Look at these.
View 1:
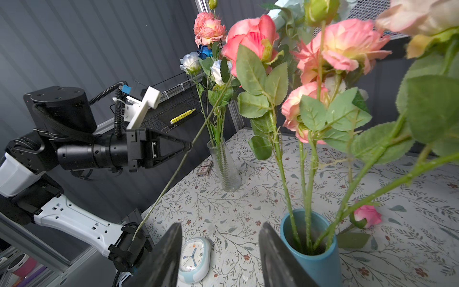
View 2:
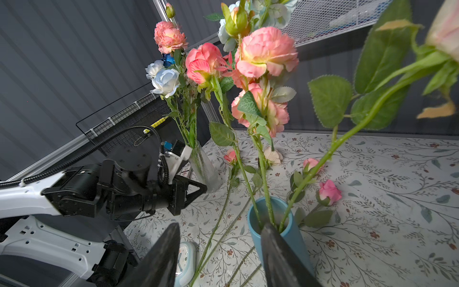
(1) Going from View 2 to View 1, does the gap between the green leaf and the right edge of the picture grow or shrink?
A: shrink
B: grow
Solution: B: grow
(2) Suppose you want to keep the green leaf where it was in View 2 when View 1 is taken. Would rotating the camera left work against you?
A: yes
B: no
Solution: B: no
